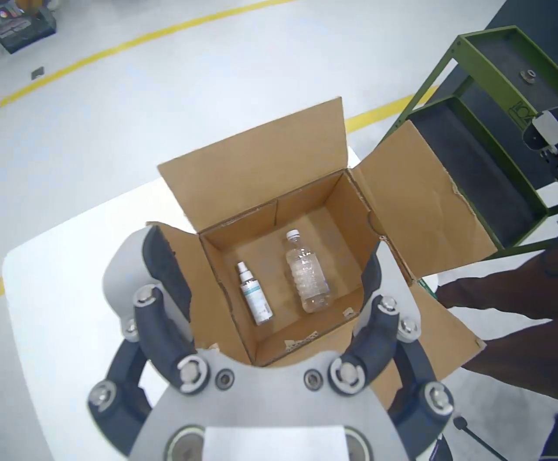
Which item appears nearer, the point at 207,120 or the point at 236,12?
the point at 207,120

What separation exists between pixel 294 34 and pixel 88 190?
186.9cm

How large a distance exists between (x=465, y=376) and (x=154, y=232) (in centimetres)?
157.9

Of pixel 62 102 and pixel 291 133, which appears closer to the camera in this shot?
pixel 291 133

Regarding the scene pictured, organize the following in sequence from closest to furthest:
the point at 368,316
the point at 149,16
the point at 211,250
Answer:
the point at 368,316, the point at 211,250, the point at 149,16

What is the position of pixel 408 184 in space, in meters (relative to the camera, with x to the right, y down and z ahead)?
(0.221, -0.078, 0.327)

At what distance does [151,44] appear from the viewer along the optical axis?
1485 mm

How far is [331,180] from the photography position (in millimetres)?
411

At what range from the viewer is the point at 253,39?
1536 mm

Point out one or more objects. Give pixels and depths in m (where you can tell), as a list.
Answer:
- smaller white spray bottle (255,293): 0.448 m
- clear plastic bottle (306,275)

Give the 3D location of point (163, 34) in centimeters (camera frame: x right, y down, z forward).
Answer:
(-85.5, -155.7, 151.8)

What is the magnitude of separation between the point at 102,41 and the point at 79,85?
478mm

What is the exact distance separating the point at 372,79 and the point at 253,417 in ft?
6.589

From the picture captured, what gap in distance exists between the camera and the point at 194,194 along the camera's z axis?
32.5 centimetres

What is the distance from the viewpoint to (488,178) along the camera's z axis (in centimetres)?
81.7

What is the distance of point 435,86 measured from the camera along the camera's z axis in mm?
1447

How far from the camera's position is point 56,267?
48.3 centimetres

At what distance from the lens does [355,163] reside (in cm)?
58.6
